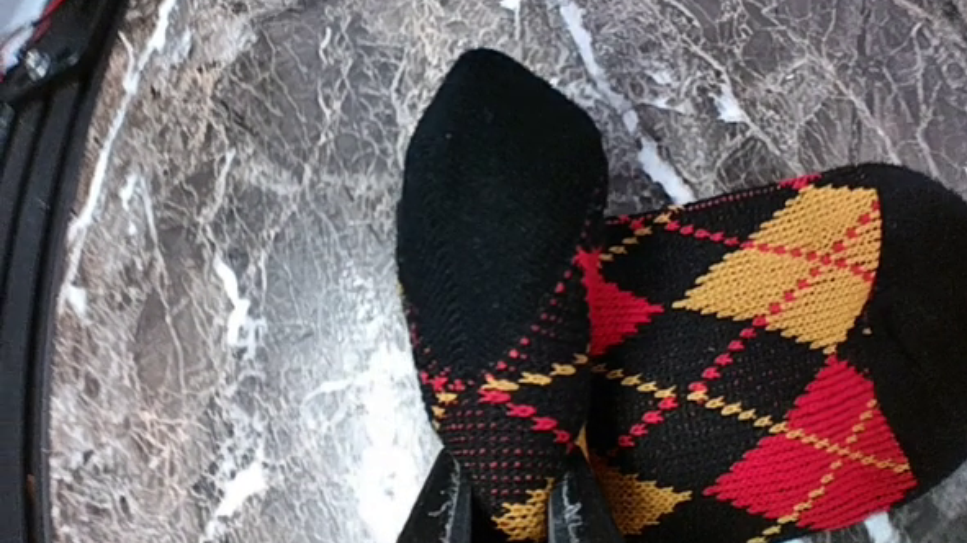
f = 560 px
Q1. Would lining up on the black argyle sock at (737, 368) mean heading right? Reply YES or NO.
A1. YES.

Q2. The black argyle sock at (737, 368): does the gripper go up or down in its camera picture to point straight at it?
A2. Head up to aim at the black argyle sock at (737, 368).

